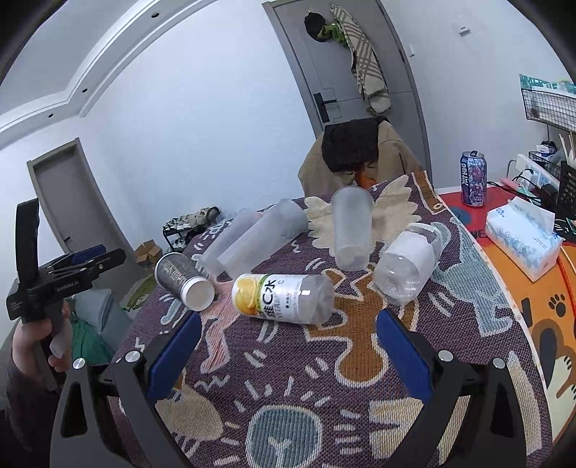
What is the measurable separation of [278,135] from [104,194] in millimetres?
2256

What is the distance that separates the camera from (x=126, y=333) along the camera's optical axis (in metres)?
0.340

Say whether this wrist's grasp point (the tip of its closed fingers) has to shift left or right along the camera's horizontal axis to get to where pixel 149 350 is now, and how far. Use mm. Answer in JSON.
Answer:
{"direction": "left", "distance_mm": 59}

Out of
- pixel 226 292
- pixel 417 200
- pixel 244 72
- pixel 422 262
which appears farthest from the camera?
pixel 244 72

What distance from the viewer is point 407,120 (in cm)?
130.8

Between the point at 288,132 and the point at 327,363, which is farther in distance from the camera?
the point at 288,132

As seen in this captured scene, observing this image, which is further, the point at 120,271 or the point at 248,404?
the point at 120,271

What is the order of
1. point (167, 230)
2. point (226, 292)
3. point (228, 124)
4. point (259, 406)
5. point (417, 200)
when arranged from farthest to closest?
point (167, 230), point (228, 124), point (417, 200), point (226, 292), point (259, 406)

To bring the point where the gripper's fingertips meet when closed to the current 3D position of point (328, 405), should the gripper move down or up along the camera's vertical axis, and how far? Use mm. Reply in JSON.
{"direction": "down", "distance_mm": 120}

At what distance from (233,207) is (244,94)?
1.011 m

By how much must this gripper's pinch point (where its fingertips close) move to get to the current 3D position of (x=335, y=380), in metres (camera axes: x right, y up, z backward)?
(0.049, -0.104, -0.069)

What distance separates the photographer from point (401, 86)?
1.160 meters

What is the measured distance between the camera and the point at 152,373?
0.062 m

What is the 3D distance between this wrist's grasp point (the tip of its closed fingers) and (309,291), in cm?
12.3

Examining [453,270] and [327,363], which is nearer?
[327,363]

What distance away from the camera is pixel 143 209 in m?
2.084

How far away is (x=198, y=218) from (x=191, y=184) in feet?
1.195

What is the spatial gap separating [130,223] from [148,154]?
38.02 inches

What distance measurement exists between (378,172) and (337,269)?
62.7cm

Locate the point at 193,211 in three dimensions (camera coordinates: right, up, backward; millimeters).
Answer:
(-942, 347, -2042)

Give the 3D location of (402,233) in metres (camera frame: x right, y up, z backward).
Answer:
(0.152, 0.017, -0.267)

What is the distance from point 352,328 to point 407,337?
0.585ft

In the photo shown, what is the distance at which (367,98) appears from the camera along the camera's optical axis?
3.938ft

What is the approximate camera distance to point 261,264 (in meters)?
0.434

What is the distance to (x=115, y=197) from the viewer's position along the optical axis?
2.017m

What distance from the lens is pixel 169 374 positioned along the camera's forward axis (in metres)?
0.072

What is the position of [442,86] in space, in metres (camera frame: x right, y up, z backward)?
(0.916, 0.948, -0.797)
